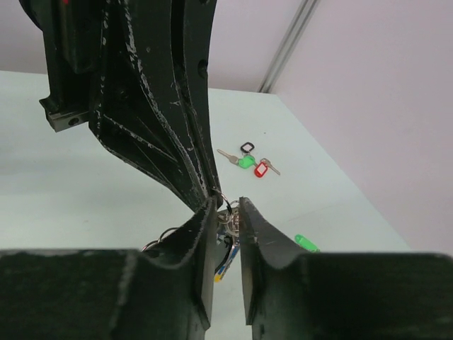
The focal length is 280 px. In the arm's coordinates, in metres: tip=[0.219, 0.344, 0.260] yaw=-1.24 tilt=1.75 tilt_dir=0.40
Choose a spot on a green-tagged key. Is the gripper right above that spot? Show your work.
Green-tagged key: at (245, 162)
Where the gripper would land: below the picture
Gap right in the picture ≈ 0.119 m
Gap up in the picture ≈ 0.352 m
Picture right, in the arm's axes = (cos(yaw), sin(yaw)) = (cos(-1.24), sin(-1.24)) = (0.325, -0.946)
Picture up, in the arm's axes = (-sin(yaw), cos(yaw)) = (0.946, 0.325)
Move = gap right × picture right + gap up × picture up = 0.119 × (0.325, -0.946) + 0.352 × (0.946, 0.325) = (0.372, 0.002) m
New position = tip + move = (0.219, 0.344) + (0.372, 0.002) = (0.591, 0.346) m
Distance to move = √(0.372² + 0.002²) = 0.372 m
Lined up (within 0.02 m)? 0.372 ≥ 0.02, so no
